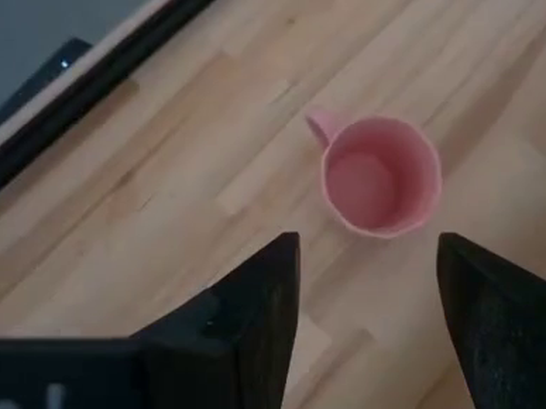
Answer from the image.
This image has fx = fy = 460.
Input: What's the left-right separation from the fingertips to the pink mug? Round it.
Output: 3cm to the right
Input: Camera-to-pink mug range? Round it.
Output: 41cm
